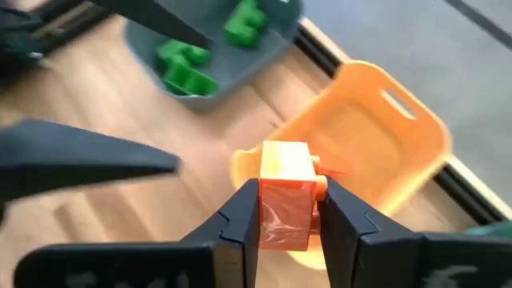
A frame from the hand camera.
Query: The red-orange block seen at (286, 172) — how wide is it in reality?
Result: 1.9 centimeters.
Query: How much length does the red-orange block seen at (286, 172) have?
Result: 4.4 centimeters.
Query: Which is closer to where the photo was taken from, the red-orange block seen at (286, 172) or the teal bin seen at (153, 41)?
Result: The red-orange block.
